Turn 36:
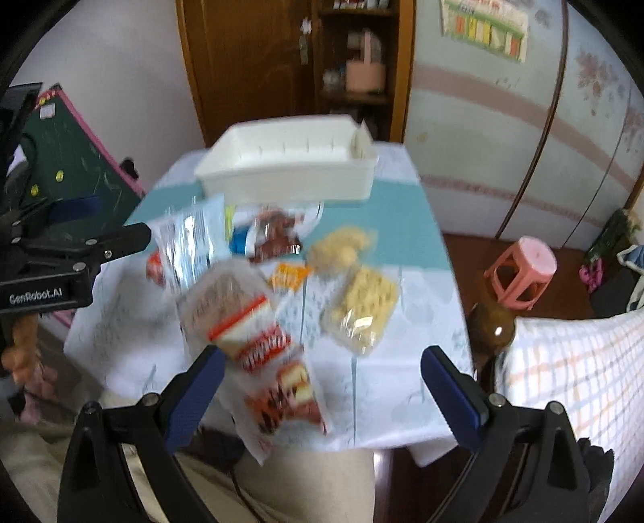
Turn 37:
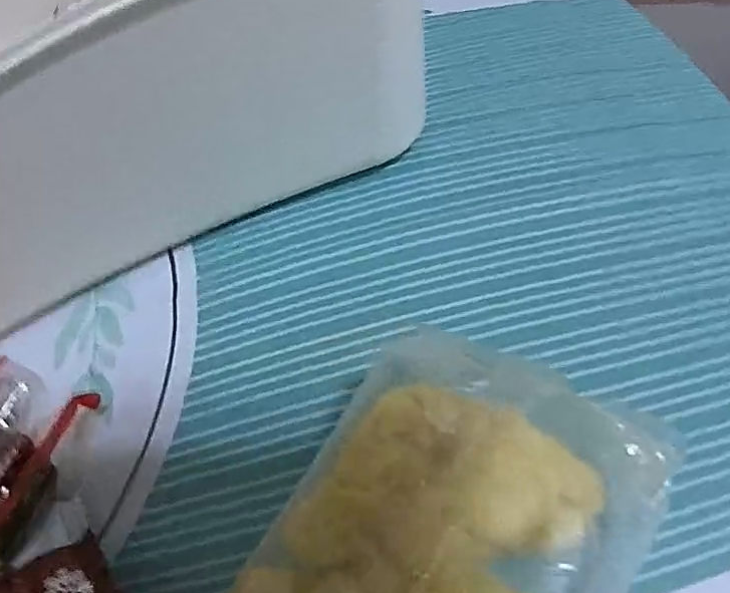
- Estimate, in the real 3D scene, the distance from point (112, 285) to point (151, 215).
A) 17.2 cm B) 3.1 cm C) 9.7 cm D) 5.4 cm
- B
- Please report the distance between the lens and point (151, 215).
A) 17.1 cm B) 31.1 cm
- A
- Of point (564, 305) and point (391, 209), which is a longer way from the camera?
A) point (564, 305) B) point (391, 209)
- B
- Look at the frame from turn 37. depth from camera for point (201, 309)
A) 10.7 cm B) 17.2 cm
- B
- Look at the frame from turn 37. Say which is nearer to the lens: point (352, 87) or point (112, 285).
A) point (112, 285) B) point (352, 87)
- B
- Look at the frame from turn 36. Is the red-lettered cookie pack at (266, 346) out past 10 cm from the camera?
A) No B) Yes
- B
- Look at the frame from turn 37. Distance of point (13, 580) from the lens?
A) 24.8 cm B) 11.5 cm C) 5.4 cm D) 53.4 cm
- B
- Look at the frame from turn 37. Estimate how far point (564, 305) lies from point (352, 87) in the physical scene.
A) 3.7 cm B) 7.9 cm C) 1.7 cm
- B
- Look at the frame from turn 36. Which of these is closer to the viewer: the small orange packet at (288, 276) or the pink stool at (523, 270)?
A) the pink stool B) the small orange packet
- B
